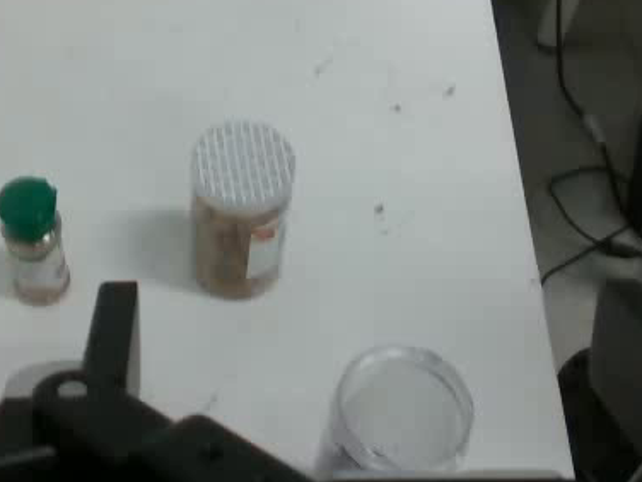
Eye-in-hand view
Which direction, left or right, should a viewer glance to move from the green cap at (28,197) over to the white-lidded jar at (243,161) in this picture?
right

If the green cap at (28,197) gets towed away from the middle of the image, which side goes last, right or left?
right

